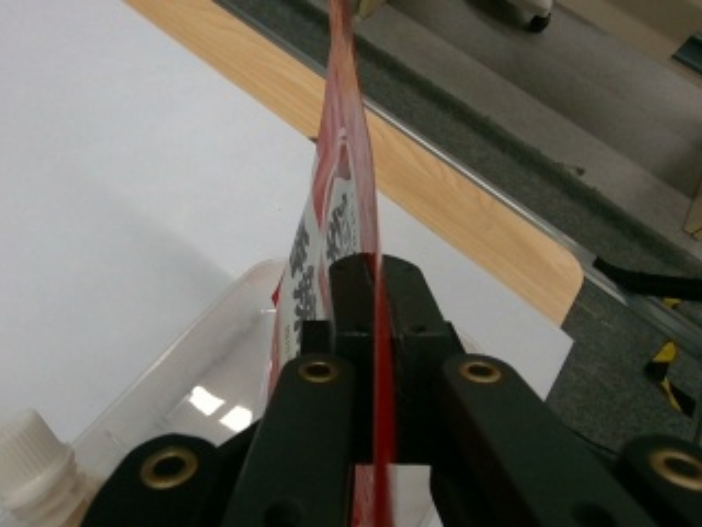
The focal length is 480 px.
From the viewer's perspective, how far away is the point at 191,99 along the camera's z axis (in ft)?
1.294

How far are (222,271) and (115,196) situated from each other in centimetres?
9.8

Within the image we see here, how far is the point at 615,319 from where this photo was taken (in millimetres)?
1176

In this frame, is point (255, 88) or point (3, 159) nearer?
point (3, 159)

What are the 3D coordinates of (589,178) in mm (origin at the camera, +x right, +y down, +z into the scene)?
(661, -236, 1355)

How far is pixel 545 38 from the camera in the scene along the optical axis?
5.367ft

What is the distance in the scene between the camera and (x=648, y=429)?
3.487 ft

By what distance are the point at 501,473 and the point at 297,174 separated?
348 millimetres

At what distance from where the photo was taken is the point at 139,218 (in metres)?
0.332

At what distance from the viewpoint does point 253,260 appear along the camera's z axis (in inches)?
13.30

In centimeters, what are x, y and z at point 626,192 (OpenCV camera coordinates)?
(76.6, -19.9, 136.1)

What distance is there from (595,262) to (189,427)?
1175 millimetres

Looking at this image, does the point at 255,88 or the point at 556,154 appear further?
the point at 556,154

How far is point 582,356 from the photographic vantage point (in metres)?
1.111

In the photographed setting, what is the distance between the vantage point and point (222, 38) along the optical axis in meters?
0.465

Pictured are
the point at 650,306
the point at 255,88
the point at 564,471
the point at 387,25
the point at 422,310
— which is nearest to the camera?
the point at 564,471

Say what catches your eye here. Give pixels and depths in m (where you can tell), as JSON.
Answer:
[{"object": "red packet", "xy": [347, 187]}, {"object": "white screw cap", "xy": [29, 455], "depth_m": 0.115}]

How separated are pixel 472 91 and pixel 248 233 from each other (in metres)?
1.264
